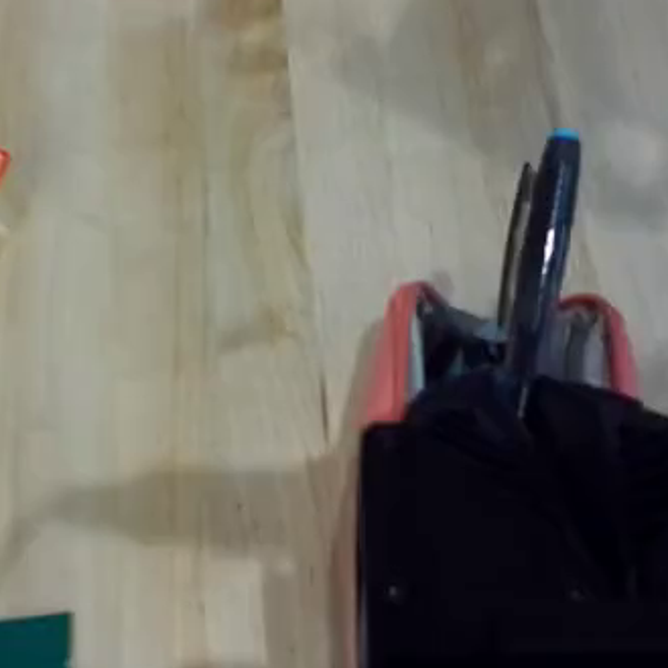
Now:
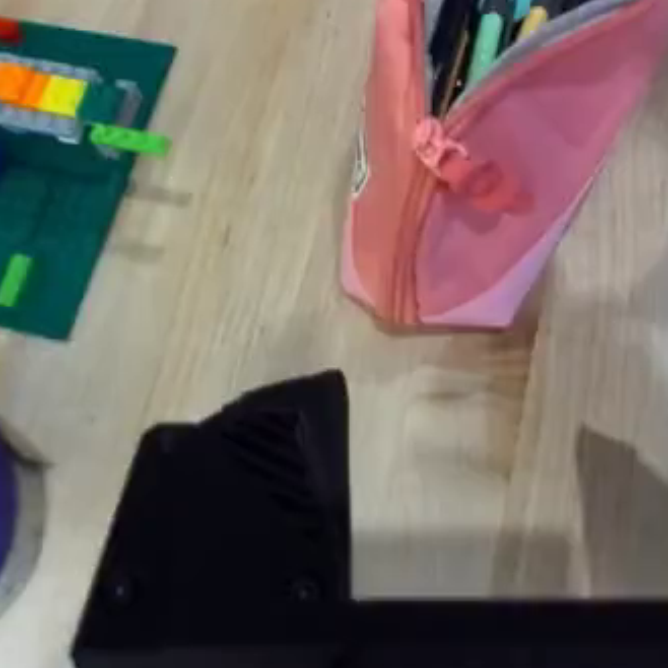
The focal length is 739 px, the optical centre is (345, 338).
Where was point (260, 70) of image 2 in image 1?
[186, 605]
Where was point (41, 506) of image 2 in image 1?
out of view
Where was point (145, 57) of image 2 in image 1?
[39, 638]
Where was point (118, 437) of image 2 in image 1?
out of view
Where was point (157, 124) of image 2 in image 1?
out of view
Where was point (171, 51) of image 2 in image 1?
[69, 618]
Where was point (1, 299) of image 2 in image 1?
out of view
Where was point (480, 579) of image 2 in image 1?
out of view
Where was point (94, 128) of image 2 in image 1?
out of view
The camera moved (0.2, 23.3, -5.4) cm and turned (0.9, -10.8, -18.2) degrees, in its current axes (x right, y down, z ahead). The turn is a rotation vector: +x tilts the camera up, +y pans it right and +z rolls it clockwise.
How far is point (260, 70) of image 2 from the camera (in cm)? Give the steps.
Same point in image 1: (186, 605)
Lens distortion: small
With the camera's turn undone = (186, 605) rotated by (-0.9, 10.8, 18.2) degrees = (250, 569)
Parallax in y = 569 - 70 = 499 px
Pixels from centre = 569 - 338 = 231 px
Depth = (focal length × move down - pixels from centre × move ahead) / parallax = (739 × 23.3 - 231 × (-5.4)) / 499 = (17218.7 - (-1247.4)) / 499 = 18466.1 / 499 = 37.0 cm
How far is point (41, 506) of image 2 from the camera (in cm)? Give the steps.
Same point in image 1: out of view, so can't triangulate
Estimated depth ≈ 30.5 cm
